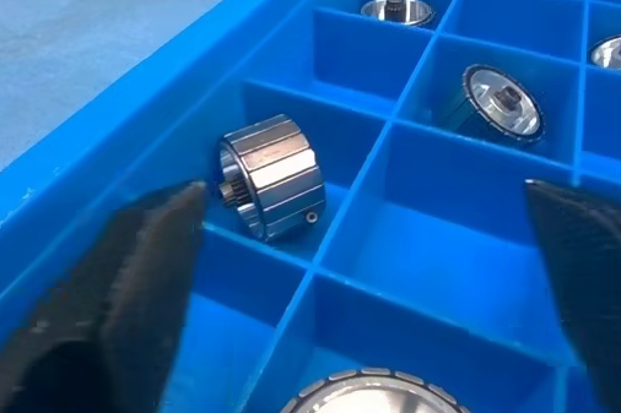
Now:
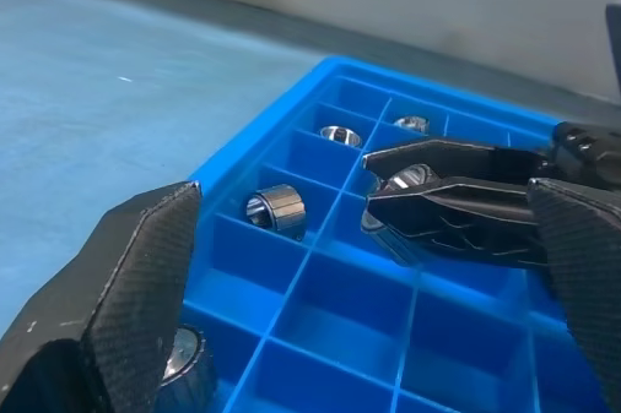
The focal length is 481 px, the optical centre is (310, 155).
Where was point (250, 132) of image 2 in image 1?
[217, 21]
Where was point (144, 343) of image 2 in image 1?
on the gripper
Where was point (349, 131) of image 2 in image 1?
[411, 1]
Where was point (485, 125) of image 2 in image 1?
out of view
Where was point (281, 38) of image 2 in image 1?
out of view
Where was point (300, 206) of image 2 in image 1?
[306, 158]
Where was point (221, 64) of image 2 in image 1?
out of view
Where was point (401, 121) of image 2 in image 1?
out of view
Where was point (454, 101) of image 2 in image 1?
out of view
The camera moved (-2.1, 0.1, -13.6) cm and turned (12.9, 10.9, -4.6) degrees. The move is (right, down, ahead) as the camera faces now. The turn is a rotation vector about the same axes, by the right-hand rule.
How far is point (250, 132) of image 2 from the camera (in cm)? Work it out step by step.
Same point in image 1: (217, 21)
Lens distortion: small
Corrected for the turn = (217, 21) rotated by (-12.9, -10.9, 4.6) degrees = (130, 118)
Parallax in x = 130 − 250 = -120 px
Pixels from centre = 130 − 310 = -180 px
Depth = (focal length × move right − pixels from centre × move ahead) ÷ parallax = (481 × (-2.1) − (-180) × (-13.6)) ÷ (-120) = (-1010.1 − 2448) ÷ (-120) = -3458.1 ÷ (-120) = 28.8 cm
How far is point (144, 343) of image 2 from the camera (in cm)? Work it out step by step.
Same point in image 1: it moves with the camera, so can't triangulate
Depth ≈ 7.3 cm
